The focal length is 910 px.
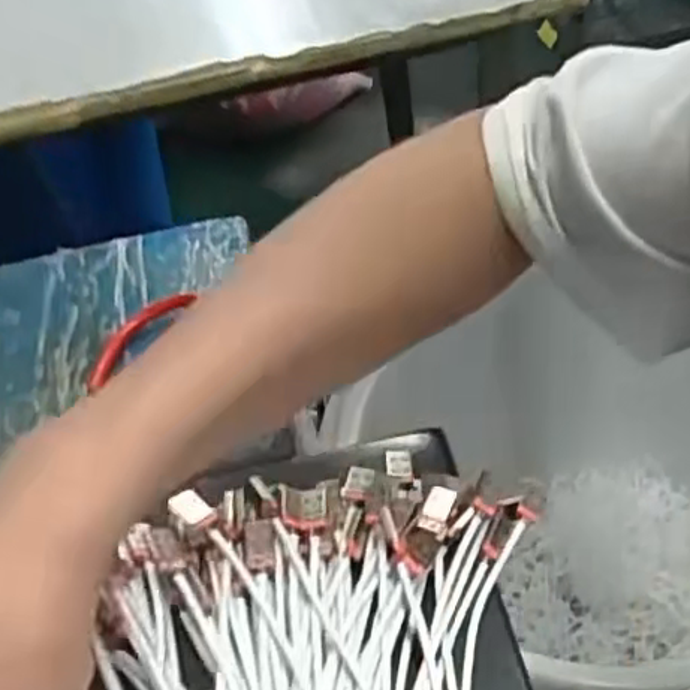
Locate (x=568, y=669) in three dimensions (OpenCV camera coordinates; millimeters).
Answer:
(175, 256, 673)

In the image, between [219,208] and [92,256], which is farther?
[219,208]

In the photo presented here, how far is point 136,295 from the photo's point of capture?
54.8 centimetres

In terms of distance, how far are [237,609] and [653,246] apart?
0.22m

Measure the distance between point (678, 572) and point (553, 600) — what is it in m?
0.17

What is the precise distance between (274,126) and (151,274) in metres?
1.37

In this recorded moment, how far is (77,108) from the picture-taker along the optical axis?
0.76 m

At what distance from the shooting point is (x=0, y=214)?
1.39m

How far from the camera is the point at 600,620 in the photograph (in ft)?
3.75

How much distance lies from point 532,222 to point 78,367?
269mm

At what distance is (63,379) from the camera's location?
51.1 cm

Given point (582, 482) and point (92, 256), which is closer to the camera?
point (92, 256)

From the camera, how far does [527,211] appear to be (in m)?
0.36

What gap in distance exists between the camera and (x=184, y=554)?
0.41m

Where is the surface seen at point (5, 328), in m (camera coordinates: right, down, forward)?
(-0.184, -0.005, 0.541)

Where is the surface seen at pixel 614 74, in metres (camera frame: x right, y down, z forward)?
(0.104, -0.102, 0.355)

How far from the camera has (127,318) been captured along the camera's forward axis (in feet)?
1.74

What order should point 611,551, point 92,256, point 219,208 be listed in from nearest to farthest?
point 92,256 → point 611,551 → point 219,208

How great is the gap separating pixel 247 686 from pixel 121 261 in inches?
11.47

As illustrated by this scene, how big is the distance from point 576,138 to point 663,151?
0.04m

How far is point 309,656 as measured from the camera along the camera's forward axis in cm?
35.9

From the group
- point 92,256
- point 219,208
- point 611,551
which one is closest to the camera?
point 92,256
